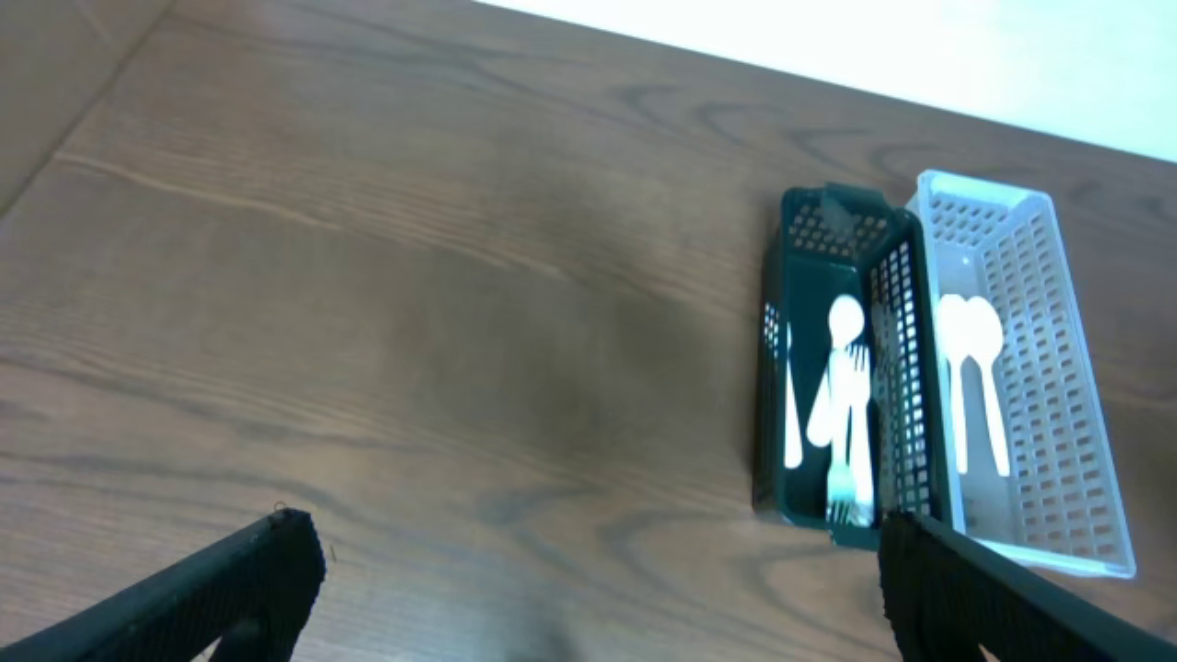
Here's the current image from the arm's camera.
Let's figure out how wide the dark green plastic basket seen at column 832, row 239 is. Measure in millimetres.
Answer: 136 mm
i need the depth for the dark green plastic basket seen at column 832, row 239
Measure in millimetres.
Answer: 565 mm
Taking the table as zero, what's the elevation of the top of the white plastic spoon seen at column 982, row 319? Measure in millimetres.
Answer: 24 mm
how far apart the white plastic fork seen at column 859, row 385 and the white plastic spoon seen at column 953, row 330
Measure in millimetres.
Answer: 115 mm
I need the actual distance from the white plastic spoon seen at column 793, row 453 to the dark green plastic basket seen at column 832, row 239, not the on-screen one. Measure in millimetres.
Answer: 207 mm
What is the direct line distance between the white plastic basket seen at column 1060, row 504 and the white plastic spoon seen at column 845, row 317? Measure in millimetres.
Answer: 221 mm
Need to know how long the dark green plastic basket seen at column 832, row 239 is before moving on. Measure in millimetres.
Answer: 301 mm
